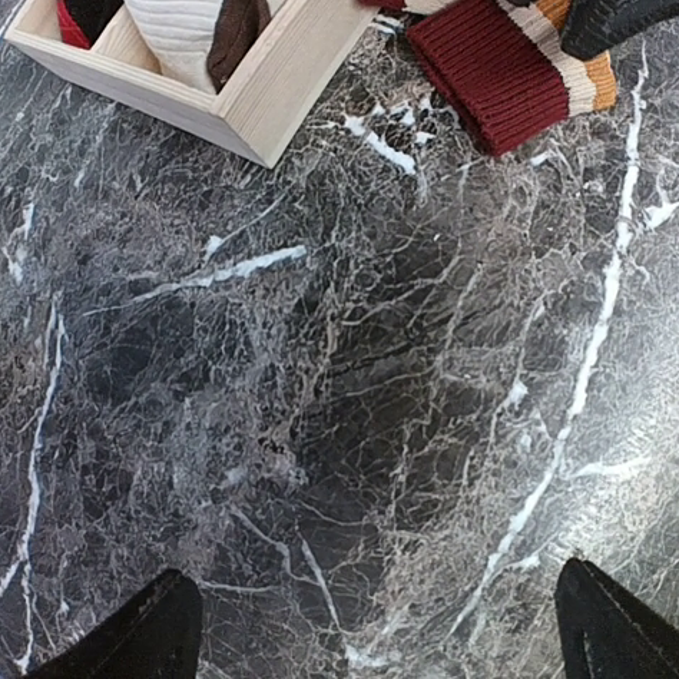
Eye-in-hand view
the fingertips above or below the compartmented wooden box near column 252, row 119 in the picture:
Below.
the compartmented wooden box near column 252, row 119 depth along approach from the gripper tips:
4.6 inches.
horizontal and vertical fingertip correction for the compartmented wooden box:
1.8 inches left, 3.6 inches up.
